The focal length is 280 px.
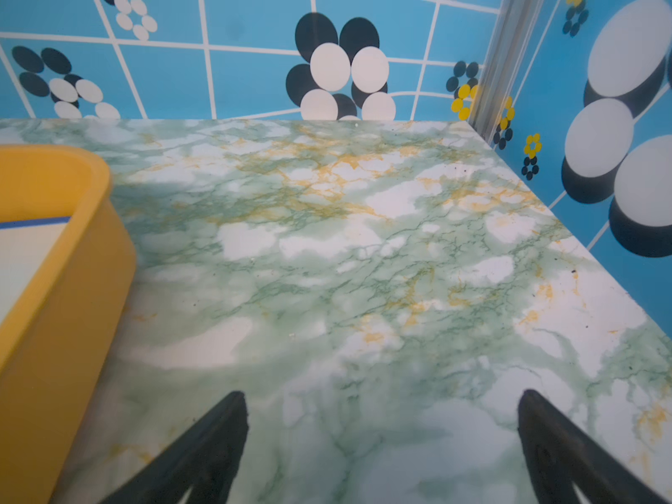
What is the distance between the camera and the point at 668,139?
8.41 inches

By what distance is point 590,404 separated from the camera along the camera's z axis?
0.153 metres

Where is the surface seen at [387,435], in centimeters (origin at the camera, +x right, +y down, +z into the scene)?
(2.8, 8.9, 14.6)

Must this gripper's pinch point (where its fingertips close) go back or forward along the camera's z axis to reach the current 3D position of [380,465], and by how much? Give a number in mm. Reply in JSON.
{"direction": "forward", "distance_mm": 44}

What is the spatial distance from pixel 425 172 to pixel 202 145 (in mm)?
261

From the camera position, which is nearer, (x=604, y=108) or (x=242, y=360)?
(x=242, y=360)

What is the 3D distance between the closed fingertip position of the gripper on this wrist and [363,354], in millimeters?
81

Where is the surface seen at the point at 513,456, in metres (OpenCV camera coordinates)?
(0.094, 0.101, 0.139)

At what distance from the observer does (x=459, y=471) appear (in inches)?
5.36

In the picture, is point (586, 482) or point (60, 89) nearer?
point (586, 482)

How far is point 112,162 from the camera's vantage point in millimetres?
314

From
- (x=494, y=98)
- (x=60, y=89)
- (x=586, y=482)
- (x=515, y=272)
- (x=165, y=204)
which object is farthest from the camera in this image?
(x=494, y=98)

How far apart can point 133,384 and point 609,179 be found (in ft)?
1.446

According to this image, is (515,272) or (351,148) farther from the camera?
(351,148)

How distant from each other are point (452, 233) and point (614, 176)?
0.651 ft

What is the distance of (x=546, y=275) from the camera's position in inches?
8.53

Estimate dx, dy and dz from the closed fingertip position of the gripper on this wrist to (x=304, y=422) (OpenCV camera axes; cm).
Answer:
(-2.8, 3.4, 5.6)

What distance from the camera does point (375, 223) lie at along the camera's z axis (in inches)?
10.15

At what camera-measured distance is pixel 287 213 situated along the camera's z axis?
0.869 feet

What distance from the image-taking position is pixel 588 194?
0.296 metres

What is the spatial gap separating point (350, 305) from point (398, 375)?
54 mm

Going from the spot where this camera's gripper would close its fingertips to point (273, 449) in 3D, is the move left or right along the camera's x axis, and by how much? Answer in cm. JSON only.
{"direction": "left", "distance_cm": 4.3}

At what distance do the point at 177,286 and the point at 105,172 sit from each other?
76 millimetres

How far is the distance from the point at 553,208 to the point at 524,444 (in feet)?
1.231

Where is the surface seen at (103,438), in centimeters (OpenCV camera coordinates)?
(-10.9, 8.3, 15.2)

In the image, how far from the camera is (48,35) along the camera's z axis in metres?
0.347

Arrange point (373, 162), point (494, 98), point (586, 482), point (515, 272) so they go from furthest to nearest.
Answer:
point (494, 98) > point (373, 162) > point (515, 272) > point (586, 482)
